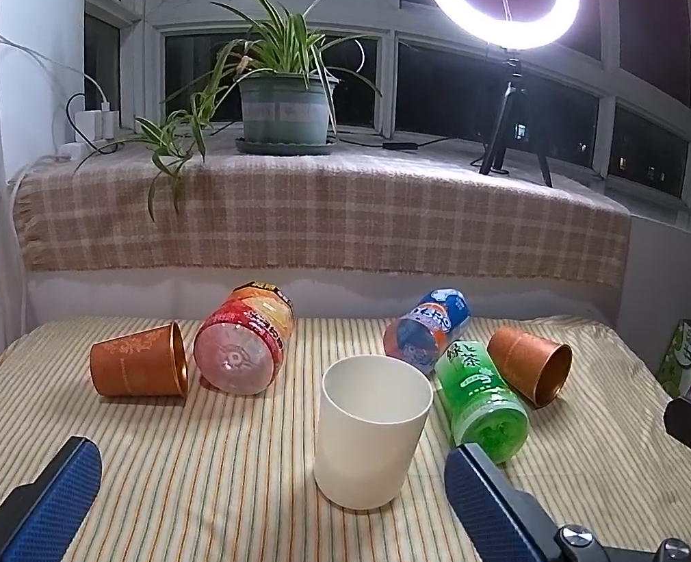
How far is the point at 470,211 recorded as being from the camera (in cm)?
54.1

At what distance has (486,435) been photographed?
0.314 meters

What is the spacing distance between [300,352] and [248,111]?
13.88 inches

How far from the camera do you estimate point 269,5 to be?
501 mm

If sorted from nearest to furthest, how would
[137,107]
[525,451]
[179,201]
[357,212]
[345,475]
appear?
[345,475] < [525,451] < [179,201] < [357,212] < [137,107]

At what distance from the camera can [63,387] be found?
35.3 cm

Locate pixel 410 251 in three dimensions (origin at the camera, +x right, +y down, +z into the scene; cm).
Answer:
(8.6, -3.9, 54.9)

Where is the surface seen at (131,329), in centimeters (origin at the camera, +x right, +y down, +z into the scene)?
(-26.3, 5.7, 47.2)

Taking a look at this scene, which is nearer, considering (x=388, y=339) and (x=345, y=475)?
(x=345, y=475)

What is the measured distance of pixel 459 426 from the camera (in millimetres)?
320

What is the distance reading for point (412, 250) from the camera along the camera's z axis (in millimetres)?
549

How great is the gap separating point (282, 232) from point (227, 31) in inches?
35.11

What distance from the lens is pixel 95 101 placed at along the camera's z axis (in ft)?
2.072

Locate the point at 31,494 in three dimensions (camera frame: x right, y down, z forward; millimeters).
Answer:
(-64, 44, 61)

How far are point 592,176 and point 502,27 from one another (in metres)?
1.112

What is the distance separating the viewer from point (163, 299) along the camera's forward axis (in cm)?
52.1

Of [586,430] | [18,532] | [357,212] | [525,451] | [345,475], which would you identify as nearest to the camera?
[18,532]

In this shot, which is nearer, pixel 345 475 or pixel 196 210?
pixel 345 475

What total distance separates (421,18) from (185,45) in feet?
2.305

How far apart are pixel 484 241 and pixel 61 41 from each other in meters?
0.746

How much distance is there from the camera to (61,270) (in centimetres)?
47.4

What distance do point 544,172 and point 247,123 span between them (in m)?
0.459

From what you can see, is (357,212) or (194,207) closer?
(194,207)
